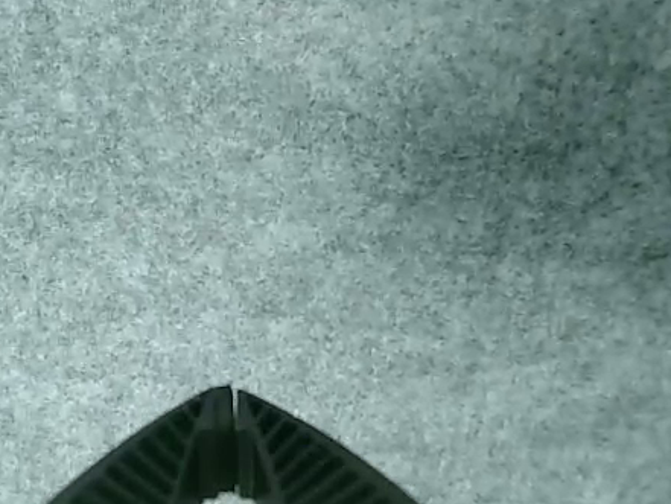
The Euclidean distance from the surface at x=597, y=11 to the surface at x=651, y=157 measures 4.3cm.
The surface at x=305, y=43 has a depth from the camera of 20.5cm.
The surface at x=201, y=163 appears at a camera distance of 21.1cm.
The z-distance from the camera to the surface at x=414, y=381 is 21.5cm.
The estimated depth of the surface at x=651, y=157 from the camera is 20.4cm.
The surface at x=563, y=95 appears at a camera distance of 20.2cm.
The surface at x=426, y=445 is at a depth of 21.8cm.
